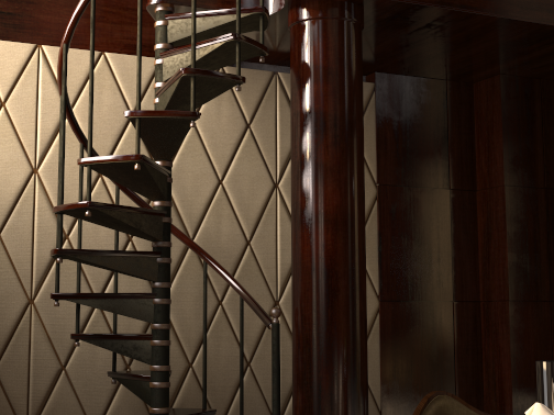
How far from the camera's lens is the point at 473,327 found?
5.31 meters

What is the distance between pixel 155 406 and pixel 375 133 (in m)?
2.01

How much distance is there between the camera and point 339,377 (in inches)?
152

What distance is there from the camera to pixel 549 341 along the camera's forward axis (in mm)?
5223

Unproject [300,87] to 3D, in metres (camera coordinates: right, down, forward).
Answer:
(0.10, -0.50, 4.05)

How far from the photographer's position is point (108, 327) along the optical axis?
4.44 m

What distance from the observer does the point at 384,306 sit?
508 cm

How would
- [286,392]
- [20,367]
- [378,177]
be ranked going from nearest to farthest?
[20,367], [286,392], [378,177]

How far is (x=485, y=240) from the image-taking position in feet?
17.5

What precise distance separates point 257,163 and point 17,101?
1.21m

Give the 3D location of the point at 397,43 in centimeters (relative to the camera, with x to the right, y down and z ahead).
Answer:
(58, -79, 468)

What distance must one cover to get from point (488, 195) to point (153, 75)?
1.95 meters

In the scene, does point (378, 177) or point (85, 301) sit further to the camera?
point (378, 177)

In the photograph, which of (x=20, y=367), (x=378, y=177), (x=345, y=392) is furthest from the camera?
(x=378, y=177)

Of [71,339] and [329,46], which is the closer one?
[329,46]

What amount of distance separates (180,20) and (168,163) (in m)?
0.61

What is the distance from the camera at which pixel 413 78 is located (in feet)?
17.4

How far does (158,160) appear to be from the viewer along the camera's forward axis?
4025mm

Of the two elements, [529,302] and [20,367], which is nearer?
[20,367]

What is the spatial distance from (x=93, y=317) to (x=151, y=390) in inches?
24.7

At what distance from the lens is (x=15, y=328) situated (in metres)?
4.27

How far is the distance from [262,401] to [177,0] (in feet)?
6.41

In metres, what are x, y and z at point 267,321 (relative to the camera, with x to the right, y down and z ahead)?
(-0.04, 0.47, 4.05)
